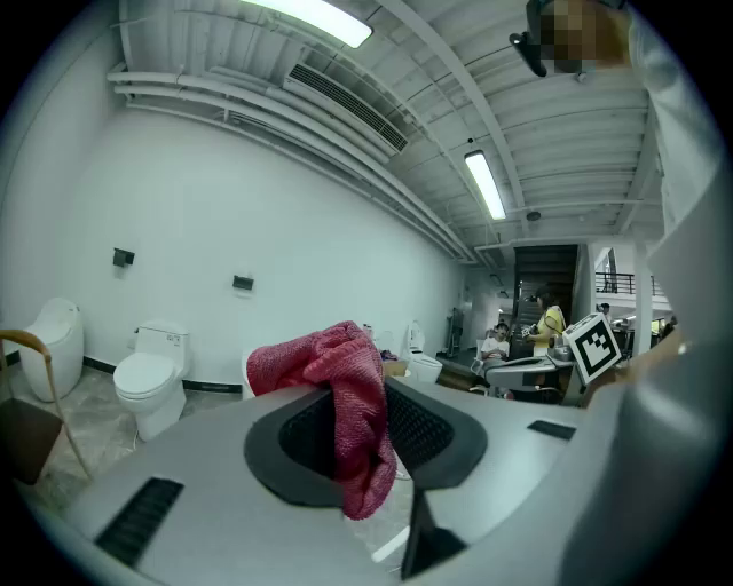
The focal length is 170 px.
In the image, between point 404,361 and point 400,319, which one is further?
point 400,319

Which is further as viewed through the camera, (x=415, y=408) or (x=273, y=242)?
(x=273, y=242)

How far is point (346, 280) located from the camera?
202.1 centimetres

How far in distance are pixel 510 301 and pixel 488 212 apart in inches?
110.12

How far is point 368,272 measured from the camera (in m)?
2.213

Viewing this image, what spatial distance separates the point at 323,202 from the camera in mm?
1776

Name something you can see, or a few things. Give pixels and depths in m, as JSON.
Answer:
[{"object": "cloth", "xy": [345, 402], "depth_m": 0.086}]

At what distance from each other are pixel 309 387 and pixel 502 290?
529.9 centimetres

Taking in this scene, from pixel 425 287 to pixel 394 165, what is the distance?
207.0 centimetres

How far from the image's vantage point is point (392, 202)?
2333mm

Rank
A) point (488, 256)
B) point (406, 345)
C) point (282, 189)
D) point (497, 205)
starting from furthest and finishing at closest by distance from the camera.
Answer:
1. point (488, 256)
2. point (406, 345)
3. point (497, 205)
4. point (282, 189)

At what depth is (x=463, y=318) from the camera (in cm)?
390.1

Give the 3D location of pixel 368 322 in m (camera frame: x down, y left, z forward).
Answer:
(0.372, -0.056, 2.255)

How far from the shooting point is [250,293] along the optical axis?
138.9 cm

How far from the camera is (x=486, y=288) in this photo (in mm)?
4164

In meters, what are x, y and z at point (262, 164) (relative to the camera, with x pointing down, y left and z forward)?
(-1.285, 0.997, 1.325)

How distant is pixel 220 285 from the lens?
1226mm

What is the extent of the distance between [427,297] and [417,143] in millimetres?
2441
